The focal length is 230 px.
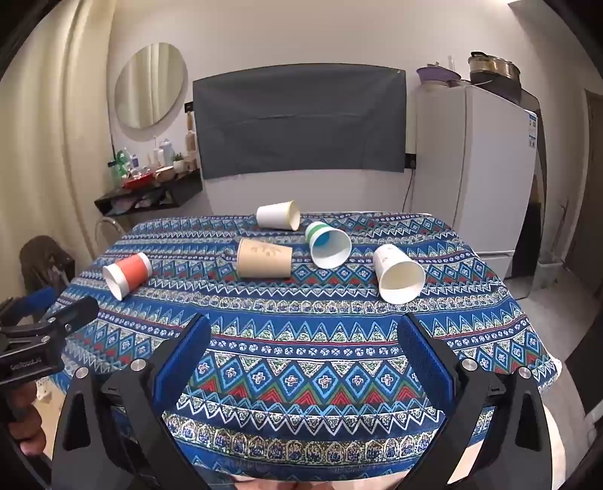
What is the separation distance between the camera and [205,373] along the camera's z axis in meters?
0.235

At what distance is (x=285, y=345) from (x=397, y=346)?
0.472 ft

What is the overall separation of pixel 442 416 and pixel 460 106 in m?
1.000

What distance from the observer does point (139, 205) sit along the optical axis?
1043 millimetres

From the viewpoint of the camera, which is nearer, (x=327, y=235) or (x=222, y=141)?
(x=327, y=235)

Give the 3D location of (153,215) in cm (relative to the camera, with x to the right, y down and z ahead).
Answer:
(-96.5, -23.5, 128.3)

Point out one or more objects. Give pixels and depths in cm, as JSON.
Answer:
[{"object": "white printed cup", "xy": [398, 273], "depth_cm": 34.2}, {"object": "green-banded cup", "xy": [328, 242], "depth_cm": 47.5}, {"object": "fridge", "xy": [472, 166], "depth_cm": 66.0}, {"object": "red cup", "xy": [127, 273], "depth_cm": 33.7}, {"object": "plain white cup", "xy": [278, 215], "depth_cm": 53.4}, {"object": "brown cup", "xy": [264, 259], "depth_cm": 36.9}]

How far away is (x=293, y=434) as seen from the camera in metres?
0.172

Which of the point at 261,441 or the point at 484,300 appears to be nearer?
the point at 261,441

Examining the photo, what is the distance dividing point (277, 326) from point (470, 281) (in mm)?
366

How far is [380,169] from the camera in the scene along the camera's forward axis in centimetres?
118.5

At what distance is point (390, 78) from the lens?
0.919 meters

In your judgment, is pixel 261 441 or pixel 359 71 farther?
pixel 359 71

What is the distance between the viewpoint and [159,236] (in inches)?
22.74

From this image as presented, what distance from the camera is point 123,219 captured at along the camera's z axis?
124.3 cm

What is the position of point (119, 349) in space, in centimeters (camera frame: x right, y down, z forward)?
(-27.3, 14.8, 24.5)

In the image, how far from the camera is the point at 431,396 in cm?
6.5

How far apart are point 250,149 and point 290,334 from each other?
111.8 centimetres
